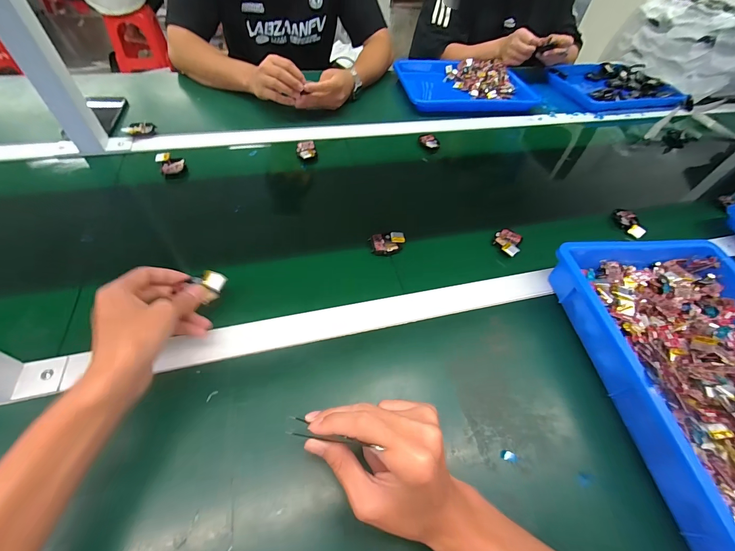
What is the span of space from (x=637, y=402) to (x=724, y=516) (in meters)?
0.097

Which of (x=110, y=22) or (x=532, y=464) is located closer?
(x=532, y=464)

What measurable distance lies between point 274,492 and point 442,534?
15.1 centimetres

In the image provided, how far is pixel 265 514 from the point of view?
28.1 centimetres

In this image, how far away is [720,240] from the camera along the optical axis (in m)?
0.571

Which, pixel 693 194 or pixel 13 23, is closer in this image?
pixel 13 23

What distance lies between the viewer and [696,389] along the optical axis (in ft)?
1.175

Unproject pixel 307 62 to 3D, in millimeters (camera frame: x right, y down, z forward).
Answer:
(-175, -617, 921)

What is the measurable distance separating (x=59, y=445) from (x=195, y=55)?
2.612 ft

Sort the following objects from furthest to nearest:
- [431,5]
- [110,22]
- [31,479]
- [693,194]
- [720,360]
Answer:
[110,22], [693,194], [431,5], [720,360], [31,479]

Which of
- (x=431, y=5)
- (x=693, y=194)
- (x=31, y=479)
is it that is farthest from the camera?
(x=693, y=194)

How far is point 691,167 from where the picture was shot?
1.268 meters

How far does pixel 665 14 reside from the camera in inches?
34.79

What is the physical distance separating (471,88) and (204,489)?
0.942 meters

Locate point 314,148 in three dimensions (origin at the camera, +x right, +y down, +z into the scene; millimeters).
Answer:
(-102, -244, 609)

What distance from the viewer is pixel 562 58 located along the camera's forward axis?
34.12 inches

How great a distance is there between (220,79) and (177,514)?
795 mm

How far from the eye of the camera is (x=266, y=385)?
0.337 m

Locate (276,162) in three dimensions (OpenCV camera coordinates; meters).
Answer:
(-0.182, -0.225, 0.636)

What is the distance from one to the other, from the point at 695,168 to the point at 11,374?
1.958m

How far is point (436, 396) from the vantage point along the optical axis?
35.9 cm

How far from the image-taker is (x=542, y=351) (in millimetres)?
404

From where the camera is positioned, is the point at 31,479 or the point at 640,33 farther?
the point at 640,33
